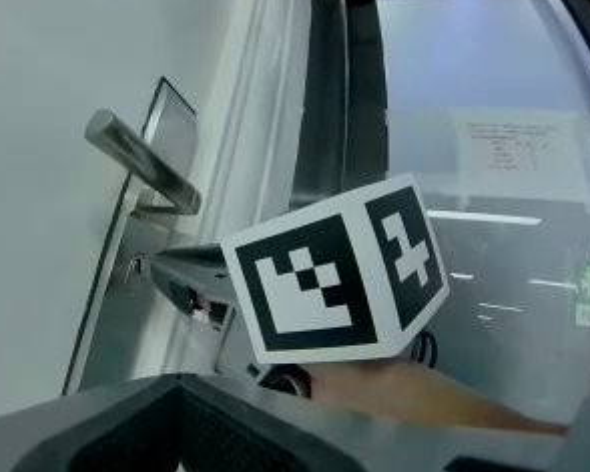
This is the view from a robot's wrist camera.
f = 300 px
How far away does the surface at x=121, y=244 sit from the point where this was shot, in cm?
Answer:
23.3 cm.
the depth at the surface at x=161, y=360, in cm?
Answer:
27.5 cm.
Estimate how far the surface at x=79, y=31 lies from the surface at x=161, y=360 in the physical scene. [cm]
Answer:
32.2 cm.
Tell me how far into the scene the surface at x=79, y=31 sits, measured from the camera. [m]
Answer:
0.173 m.
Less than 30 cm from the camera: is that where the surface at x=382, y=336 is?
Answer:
Yes.
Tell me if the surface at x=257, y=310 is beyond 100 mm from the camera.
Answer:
Yes.
